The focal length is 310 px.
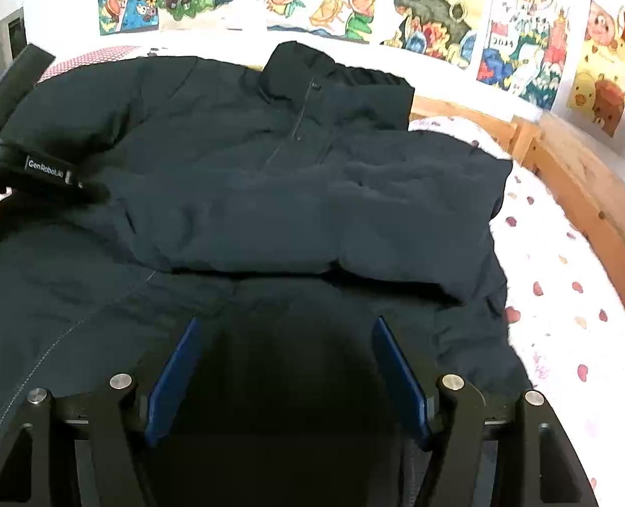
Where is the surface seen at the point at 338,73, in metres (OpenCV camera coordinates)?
(0.047, -0.286, 0.436)

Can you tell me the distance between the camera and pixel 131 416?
6.1 cm

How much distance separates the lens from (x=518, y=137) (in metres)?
0.61

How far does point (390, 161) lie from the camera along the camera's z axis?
1.228 feet

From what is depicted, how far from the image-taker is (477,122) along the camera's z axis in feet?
2.06

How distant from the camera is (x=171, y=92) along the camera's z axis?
359mm

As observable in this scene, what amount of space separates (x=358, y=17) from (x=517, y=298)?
2.198 ft

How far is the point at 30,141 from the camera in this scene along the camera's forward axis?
0.754 feet

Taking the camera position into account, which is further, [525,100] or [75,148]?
[525,100]

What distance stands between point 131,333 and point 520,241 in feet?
1.29

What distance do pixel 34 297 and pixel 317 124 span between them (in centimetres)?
41.1

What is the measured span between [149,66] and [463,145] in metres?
0.48

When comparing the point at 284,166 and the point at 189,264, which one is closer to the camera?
the point at 189,264

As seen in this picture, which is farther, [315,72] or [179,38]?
[179,38]

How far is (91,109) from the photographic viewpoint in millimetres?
287

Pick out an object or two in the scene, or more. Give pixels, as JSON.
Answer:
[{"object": "whole bed", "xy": [583, 302]}]

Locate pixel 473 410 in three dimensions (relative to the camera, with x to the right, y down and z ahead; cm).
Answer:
(4.3, 4.1, 6.6)

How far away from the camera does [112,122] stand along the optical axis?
30.3 cm
